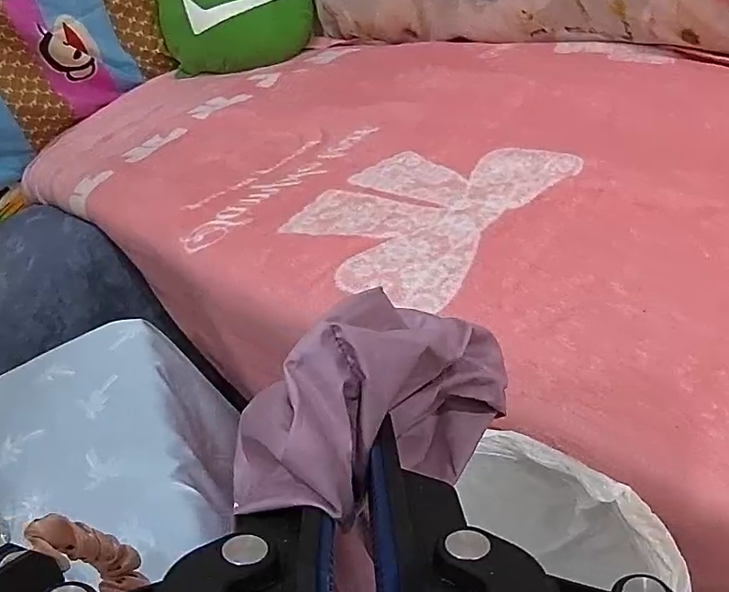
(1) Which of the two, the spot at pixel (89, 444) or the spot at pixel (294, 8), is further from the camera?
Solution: the spot at pixel (294, 8)
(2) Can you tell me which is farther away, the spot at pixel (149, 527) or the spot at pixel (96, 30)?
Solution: the spot at pixel (96, 30)
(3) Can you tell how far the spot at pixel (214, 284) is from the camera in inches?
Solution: 21.6 inches
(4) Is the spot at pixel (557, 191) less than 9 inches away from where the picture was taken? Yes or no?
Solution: no
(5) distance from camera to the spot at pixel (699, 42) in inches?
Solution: 26.9 inches
